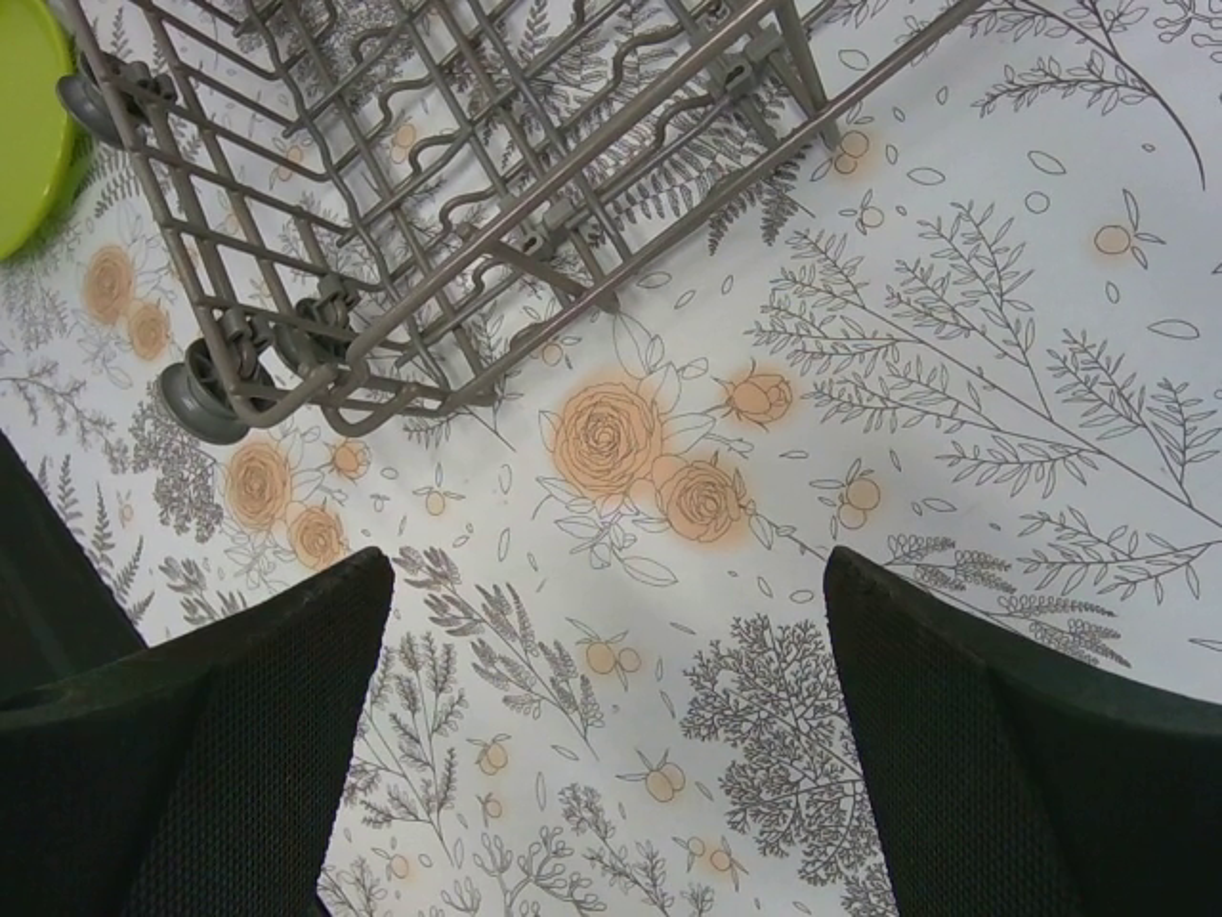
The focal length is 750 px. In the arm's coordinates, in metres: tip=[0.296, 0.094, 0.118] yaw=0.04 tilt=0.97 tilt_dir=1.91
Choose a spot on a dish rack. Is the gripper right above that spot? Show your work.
Dish rack: pixel (375, 239)
Spot straight below the gripper: (736, 537)
Error right in the picture ~ -0.150 m
Error up in the picture ~ 0.119 m
Picture right, in the arm's axes = (cos(yaw), sin(yaw)) = (cos(0.04), sin(0.04)) = (0.999, 0.040)
Picture up, in the arm's axes = (-sin(yaw), cos(yaw)) = (-0.040, 0.999)
Move = error right * picture right + error up * picture up = -0.150 * (0.999, 0.040) + 0.119 * (-0.040, 0.999) = (-0.155, 0.113) m
New position = tip + move = (0.296, 0.094) + (-0.155, 0.113) = (0.141, 0.207) m
Length of the move = sqrt((-0.155)**2 + 0.113**2) = 0.192 m
Lined up (within 0.02 m)? 0.192 >= 0.02, so no
